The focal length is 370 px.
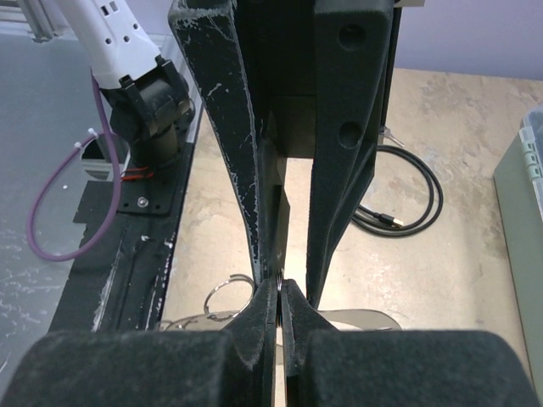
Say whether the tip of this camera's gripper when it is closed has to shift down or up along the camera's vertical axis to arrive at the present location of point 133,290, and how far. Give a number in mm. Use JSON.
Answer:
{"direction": "down", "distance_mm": 71}

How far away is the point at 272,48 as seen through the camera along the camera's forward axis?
123mm

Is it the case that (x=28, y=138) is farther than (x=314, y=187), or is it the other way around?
(x=28, y=138)

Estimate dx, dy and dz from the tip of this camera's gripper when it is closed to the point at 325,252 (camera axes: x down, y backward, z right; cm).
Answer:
(-0.8, -0.2, 1.8)

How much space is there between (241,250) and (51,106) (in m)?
0.381

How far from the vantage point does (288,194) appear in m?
0.513

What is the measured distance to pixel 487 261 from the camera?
0.468 m

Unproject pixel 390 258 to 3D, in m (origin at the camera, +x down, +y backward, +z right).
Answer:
(0.070, -0.466, 0.153)

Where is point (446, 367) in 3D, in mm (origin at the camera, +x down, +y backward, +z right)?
(14, -31, 15)

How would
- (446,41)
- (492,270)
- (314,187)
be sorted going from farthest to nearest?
(446,41) → (492,270) → (314,187)

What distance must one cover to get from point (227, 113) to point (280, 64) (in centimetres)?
2.5

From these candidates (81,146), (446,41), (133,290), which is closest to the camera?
(133,290)

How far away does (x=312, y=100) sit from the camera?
13.6 centimetres

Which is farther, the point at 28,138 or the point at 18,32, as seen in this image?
the point at 18,32

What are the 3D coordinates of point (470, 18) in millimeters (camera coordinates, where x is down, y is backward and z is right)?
(-323, -626, 346)

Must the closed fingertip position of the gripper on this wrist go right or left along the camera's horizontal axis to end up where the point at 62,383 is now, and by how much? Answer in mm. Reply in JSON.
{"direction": "left", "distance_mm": 21}

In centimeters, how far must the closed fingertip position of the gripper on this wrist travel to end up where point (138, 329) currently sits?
31.4

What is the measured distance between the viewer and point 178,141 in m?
0.528

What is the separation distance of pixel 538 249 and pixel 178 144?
465mm

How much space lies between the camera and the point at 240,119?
13.0 cm

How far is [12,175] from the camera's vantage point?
500 mm

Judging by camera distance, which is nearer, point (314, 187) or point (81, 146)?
point (314, 187)

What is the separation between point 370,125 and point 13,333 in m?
0.427

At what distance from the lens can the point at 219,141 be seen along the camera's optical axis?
0.139m

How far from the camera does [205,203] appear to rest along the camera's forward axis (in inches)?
19.66

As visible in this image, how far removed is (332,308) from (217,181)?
232mm

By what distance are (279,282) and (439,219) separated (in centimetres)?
42.7
